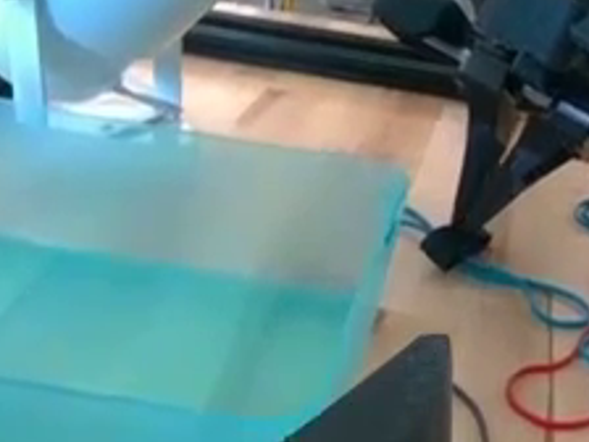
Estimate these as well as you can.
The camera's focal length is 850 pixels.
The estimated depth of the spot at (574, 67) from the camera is 0.368 m.
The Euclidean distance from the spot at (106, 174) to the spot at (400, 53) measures 0.363 m.
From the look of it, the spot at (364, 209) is 0.390 m from the camera.
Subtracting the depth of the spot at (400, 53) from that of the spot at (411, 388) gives -0.631 m.
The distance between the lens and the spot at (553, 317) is 0.399 m.
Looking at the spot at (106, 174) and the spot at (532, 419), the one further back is the spot at (106, 174).
